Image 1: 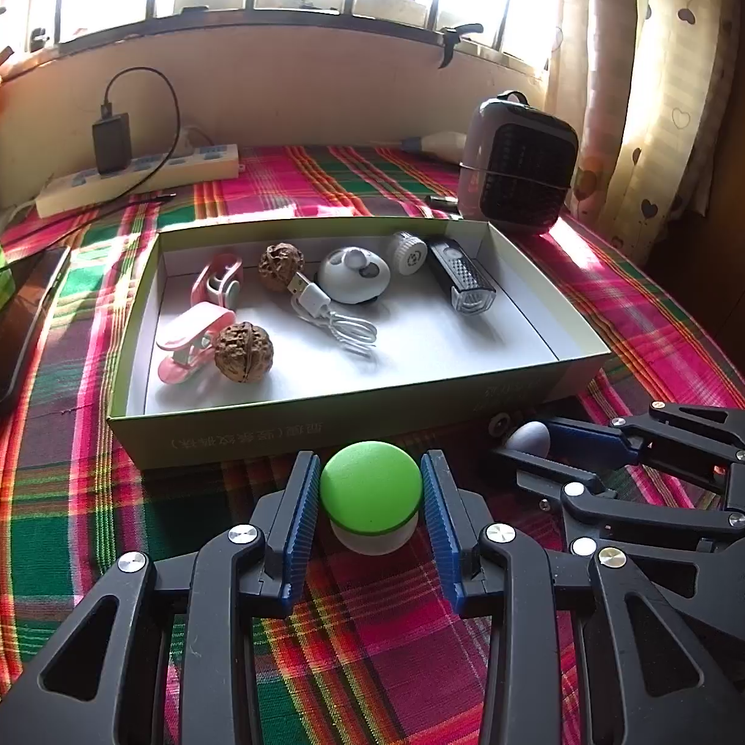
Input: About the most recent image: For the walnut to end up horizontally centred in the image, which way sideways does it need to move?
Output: right
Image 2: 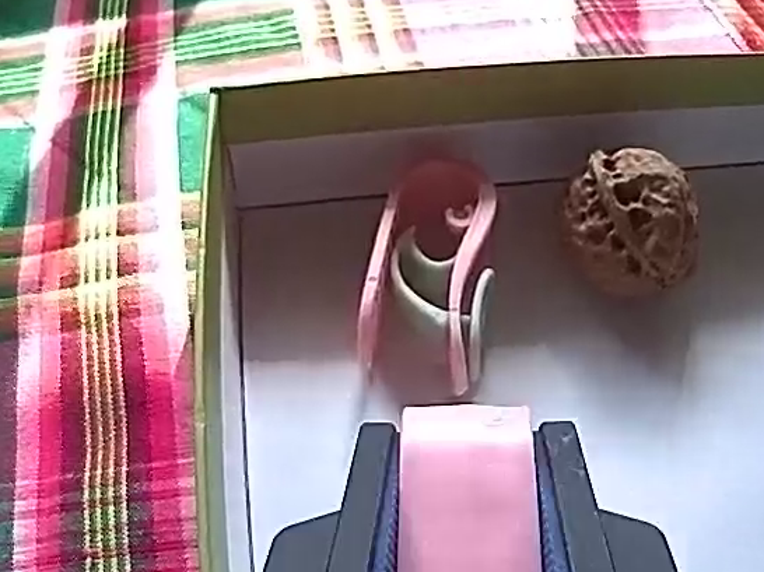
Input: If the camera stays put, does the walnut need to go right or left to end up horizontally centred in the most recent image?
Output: left
